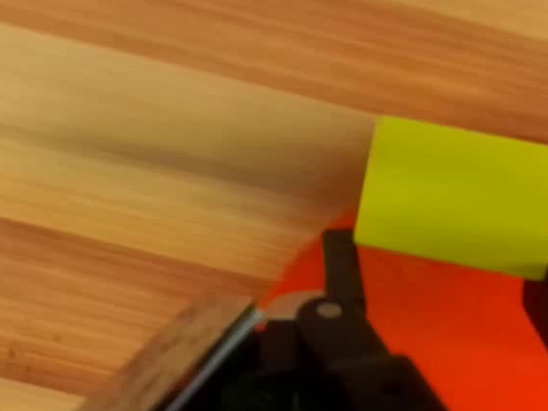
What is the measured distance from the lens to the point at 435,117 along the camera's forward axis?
0.207 meters

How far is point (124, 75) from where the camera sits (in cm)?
21.5

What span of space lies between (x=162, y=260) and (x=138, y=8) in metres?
0.080

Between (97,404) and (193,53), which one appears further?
(193,53)

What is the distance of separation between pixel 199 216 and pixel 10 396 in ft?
0.336

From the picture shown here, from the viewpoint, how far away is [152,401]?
10.1 cm

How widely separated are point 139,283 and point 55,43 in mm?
81

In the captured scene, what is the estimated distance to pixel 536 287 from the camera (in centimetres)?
16.0

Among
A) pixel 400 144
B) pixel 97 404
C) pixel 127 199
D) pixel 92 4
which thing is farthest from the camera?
pixel 127 199

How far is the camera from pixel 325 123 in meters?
0.212

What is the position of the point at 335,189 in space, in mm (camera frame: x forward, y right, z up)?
(220, 19, 5)

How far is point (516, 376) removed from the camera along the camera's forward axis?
0.224 meters

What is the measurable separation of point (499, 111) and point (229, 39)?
3.21 inches

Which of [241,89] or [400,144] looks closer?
[400,144]

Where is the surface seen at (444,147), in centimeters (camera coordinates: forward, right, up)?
(14.6, 3.6, 1.2)

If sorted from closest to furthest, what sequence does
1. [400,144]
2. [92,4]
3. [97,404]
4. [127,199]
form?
[97,404], [400,144], [92,4], [127,199]

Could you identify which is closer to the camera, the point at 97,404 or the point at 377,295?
the point at 97,404

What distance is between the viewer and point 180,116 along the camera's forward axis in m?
0.218

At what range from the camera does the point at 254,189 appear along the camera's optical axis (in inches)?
8.79

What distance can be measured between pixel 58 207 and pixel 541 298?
0.498 feet

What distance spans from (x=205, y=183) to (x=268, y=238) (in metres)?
0.027

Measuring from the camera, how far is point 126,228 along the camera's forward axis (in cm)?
23.4

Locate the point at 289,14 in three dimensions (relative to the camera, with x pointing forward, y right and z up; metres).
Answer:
(0.202, 0.005, 0.054)
